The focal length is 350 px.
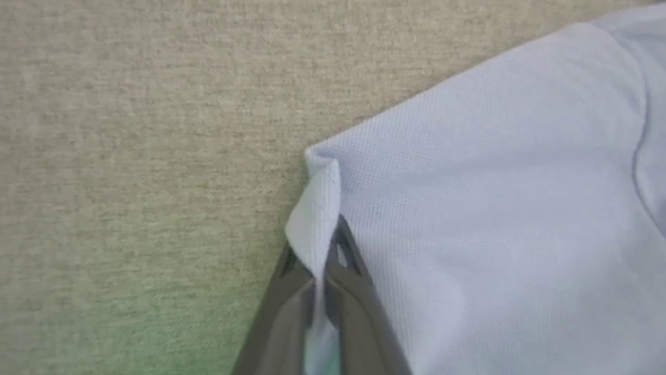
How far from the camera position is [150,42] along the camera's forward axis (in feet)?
0.32

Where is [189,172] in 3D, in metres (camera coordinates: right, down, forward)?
(-0.040, -0.004, 0.095)

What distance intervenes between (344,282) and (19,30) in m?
0.12

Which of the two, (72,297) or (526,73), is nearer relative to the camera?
(72,297)

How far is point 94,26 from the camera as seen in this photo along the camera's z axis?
3.74 inches

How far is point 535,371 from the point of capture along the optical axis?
10.4 centimetres

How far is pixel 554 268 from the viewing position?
0.360ft

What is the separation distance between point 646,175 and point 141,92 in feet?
0.54

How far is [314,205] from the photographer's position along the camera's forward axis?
0.09m

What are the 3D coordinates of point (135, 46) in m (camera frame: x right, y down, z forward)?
(-0.057, -0.041, 0.096)

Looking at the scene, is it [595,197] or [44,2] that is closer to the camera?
[44,2]

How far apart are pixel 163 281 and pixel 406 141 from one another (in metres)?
0.08

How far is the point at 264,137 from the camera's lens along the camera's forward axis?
10.0cm

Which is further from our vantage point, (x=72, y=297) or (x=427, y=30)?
(x=427, y=30)

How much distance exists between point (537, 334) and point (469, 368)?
0.94 inches

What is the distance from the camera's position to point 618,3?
0.426 ft

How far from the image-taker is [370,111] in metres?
0.11

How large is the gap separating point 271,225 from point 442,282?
0.05m

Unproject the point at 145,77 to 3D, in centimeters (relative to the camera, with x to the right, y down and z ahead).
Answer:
(-5.4, -3.2, 9.6)

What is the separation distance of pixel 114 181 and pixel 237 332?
0.05 m

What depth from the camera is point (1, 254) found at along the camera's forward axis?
0.08m
